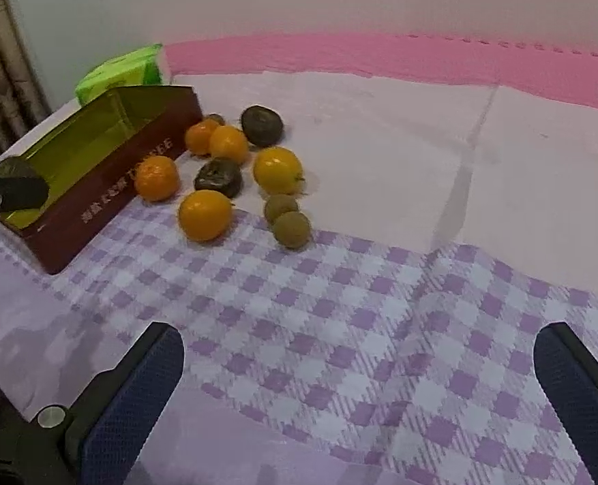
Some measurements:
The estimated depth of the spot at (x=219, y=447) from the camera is 204 mm.
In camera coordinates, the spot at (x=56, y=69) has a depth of 973 mm.
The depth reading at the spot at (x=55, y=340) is 284 mm.
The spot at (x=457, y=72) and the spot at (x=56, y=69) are 1073 mm apart.
